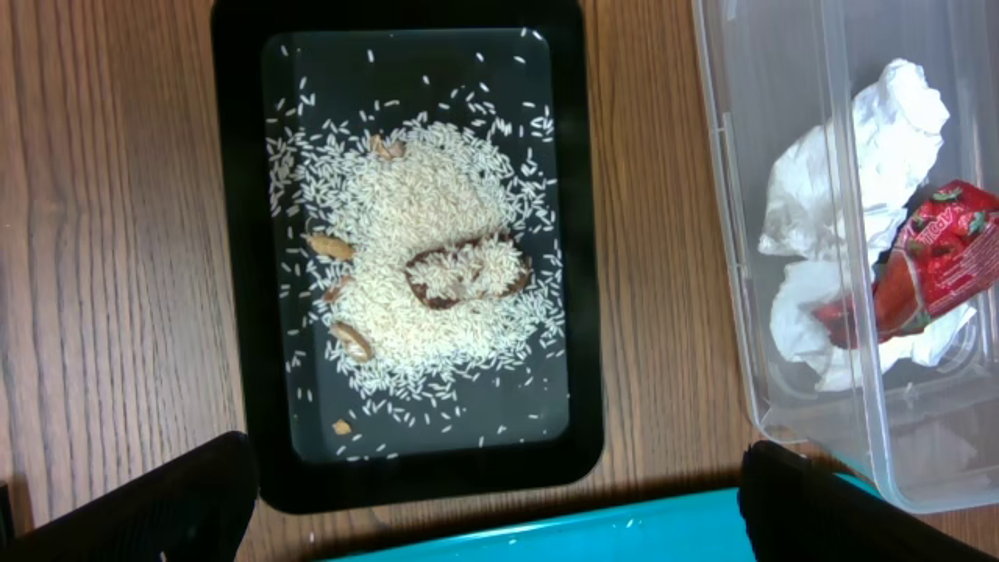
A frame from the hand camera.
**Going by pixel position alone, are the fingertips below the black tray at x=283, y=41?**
Yes.

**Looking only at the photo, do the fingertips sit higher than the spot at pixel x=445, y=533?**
Yes.

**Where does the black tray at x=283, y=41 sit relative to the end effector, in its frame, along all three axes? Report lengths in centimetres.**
You'd move 12.3 centimeters left, 7.0 centimeters up and 24.3 centimeters forward.

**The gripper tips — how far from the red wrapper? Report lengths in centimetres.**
The red wrapper is 33.9 centimeters away.

